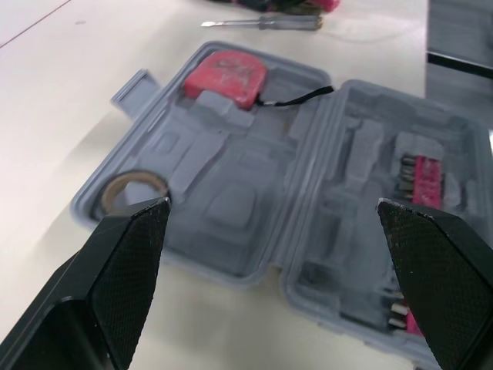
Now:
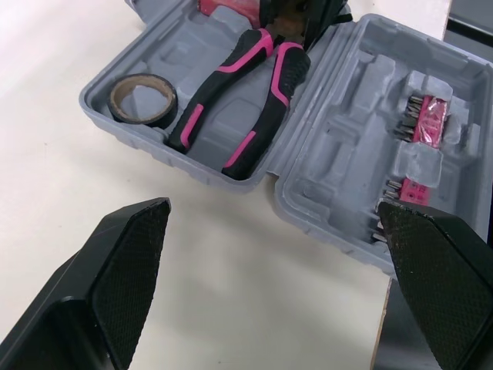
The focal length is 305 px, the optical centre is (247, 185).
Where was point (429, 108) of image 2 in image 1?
[423, 170]
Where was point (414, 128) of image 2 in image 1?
[411, 192]
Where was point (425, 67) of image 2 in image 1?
[412, 123]
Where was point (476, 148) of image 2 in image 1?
[478, 207]
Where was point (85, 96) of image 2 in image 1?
[76, 204]
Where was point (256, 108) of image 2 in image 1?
[249, 191]
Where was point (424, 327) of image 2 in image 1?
on the gripper
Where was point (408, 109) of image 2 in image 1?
[402, 171]
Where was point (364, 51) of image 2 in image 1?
[350, 115]
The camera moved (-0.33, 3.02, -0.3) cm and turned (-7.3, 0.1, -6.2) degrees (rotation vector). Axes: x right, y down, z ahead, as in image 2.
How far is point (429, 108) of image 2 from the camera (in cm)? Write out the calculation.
Match in image 1: (423, 170)
Lens distortion: small
Corrected for the turn = (423, 170) rotated by (7.3, -0.1, 6.2) degrees = (427, 150)
Shift in y = 150 - 108 = 42 px
Pixels from centre = 150 - 185 = -35 px
Depth = (focal length * move down - pixels from centre * move ahead) / shift = (305 * 3.02 - (-35) * (-0.3)) / 42 = (921.1 - 10.5) / 42 = 910.6 / 42 = 21.7 cm
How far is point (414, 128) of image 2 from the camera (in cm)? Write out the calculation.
Match in image 1: (411, 192)
Lens distortion: small
Corrected for the turn = (411, 192) rotated by (7.3, -0.1, 6.2) degrees = (411, 171)
Shift in y = 171 - 128 = 43 px
Pixels from centre = 171 - 185 = -14 px
Depth = (focal length * move down - pixels from centre * move ahead) / shift = (305 * 3.02 - (-14) * (-0.3)) / 43 = (921.1 - 4.2) / 43 = 916.9 / 43 = 21.3 cm
